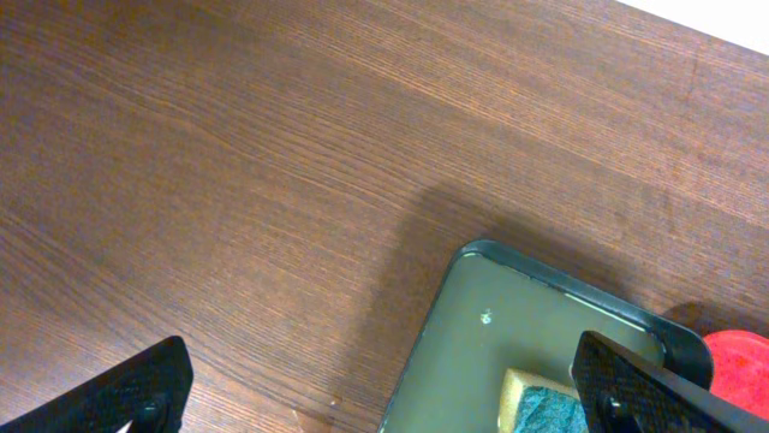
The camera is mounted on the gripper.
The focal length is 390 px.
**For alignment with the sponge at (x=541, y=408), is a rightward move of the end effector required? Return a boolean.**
True

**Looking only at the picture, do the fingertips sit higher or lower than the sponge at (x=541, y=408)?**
The fingertips are higher in the picture.

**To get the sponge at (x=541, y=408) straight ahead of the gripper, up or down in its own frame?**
You'd move down.

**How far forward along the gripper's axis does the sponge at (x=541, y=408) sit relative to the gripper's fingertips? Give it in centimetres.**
Looks like 10.6 cm.

